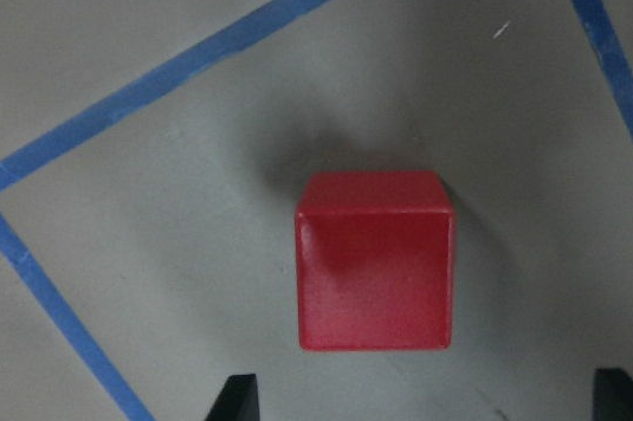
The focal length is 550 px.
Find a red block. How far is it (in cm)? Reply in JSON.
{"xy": [374, 232], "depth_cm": 16.5}
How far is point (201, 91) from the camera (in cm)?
20.3
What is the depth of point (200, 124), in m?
0.206
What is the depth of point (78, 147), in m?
0.206
